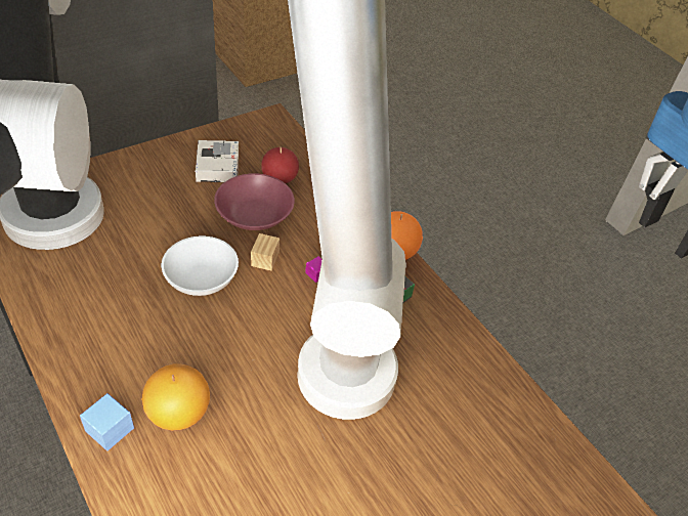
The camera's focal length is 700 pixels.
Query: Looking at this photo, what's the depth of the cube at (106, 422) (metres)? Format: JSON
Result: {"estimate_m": 0.795}
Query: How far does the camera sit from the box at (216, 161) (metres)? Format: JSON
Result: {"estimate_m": 1.132}
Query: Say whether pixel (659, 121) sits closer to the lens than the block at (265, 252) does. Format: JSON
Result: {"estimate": true}
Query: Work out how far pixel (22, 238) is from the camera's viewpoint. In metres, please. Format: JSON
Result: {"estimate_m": 0.990}
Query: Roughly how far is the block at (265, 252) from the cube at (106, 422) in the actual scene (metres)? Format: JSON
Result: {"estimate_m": 0.320}
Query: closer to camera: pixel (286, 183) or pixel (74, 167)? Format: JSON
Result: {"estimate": "pixel (74, 167)"}
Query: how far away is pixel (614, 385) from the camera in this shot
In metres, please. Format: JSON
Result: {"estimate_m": 2.004}
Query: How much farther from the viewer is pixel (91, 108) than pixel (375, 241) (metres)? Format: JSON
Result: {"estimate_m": 0.754}
